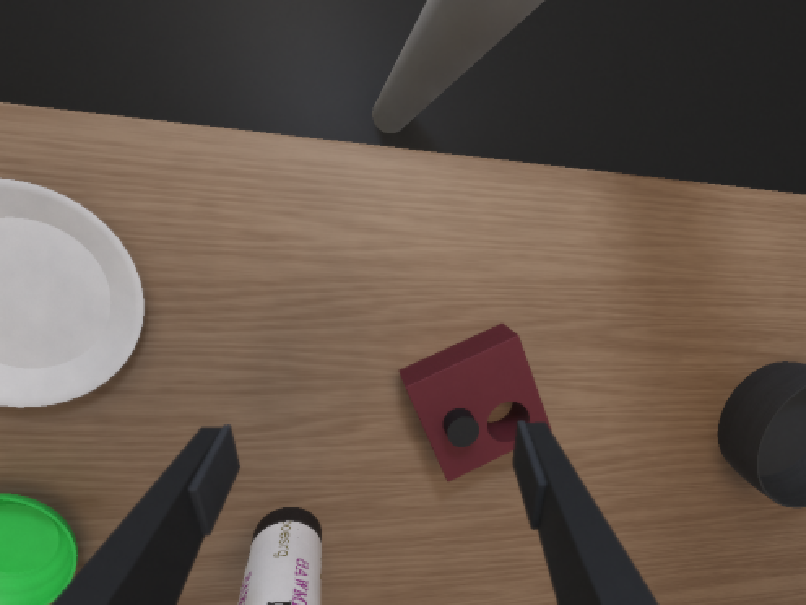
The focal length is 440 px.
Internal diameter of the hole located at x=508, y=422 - 32 mm
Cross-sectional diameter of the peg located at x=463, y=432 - 22 mm
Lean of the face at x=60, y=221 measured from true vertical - 67 degrees
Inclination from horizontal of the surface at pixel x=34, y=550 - 0 degrees
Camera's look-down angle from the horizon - 73 degrees
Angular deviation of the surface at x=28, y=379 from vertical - 66 degrees
